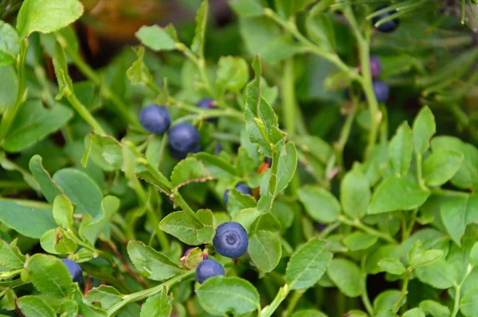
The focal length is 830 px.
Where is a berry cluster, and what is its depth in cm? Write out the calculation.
Pixel: (178, 131)
Endpoints: (139, 115), (200, 138)
Span in pixels = √((200 − 139)² + (138 − 115)²) = 65 px
Physical span ≈ 1.6 cm
Distance from the camera = focal length × physical span / span in pixels = 830 × 1.6 / 65 = 20.4 cm
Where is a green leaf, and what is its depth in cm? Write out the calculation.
Pixel: (260, 116)
Endpoints: (254, 59), (269, 156)
Span in pixels = √((269 − 254)² + (156 − 59)²) = 98 px
Physical span ≈ 2.0 cm
Distance from the camera = focal length × physical span / span in pixels = 830 × 2.0 / 98 = 16.9 cm
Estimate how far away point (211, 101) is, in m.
0.227
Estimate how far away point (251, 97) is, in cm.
17.4
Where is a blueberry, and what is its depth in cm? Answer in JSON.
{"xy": [230, 240], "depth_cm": 17.5}
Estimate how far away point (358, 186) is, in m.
0.210
